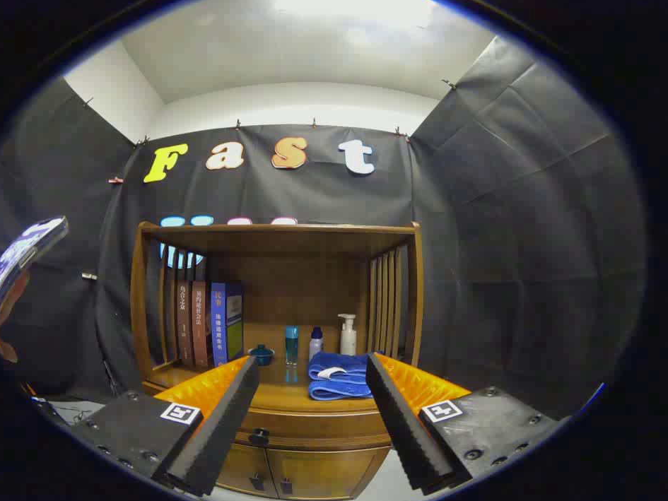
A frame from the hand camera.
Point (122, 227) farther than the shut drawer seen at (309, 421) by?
about 25.3 inches
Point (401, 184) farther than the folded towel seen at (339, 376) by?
about 33.7 inches
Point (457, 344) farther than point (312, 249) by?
about 8.6 inches
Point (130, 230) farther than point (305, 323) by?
about 11.0 inches
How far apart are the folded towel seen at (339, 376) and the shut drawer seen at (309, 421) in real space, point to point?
about 4.8 inches
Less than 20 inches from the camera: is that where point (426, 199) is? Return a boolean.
false
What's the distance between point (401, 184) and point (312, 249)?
about 35.7 inches
